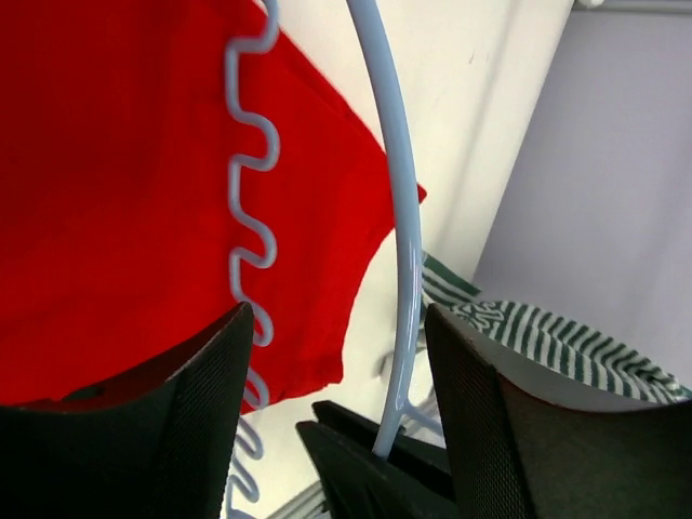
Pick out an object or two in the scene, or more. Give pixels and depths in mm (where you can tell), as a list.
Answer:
- hanger (402,216)
- trousers (130,216): 179 mm

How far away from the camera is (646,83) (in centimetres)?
66.2

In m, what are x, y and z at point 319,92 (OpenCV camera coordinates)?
(-0.016, -0.095, 0.238)

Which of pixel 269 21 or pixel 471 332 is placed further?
pixel 269 21

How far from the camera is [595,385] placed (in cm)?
46.3

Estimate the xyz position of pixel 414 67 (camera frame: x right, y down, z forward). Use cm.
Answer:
(5.6, -16.1, 34.9)

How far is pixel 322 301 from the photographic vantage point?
311 mm

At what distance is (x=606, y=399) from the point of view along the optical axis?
67 millimetres

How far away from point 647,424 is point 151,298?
0.201m

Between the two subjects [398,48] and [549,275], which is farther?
[549,275]

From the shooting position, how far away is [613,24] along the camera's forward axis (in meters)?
0.679

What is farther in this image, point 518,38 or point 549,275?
point 549,275

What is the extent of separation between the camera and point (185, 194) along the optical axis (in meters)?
0.196

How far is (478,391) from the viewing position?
94mm

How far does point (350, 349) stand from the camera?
17.21 inches

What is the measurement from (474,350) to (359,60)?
0.805ft

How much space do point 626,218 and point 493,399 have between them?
2.436 feet

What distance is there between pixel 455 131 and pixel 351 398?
319 mm
